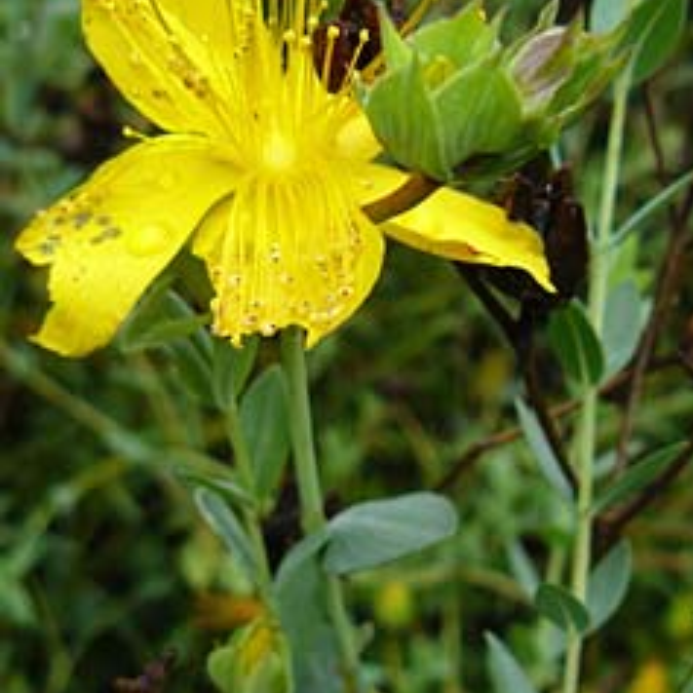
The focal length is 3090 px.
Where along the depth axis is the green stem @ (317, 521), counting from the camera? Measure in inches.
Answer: 9.1 in.
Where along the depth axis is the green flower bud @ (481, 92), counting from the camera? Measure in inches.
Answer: 7.9 in.
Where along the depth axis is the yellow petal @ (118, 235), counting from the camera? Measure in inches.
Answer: 8.7 in.
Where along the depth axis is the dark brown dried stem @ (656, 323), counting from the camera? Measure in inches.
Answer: 9.8 in.
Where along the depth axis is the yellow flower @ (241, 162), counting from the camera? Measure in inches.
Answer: 9.1 in.
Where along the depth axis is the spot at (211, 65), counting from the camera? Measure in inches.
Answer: 9.1 in.
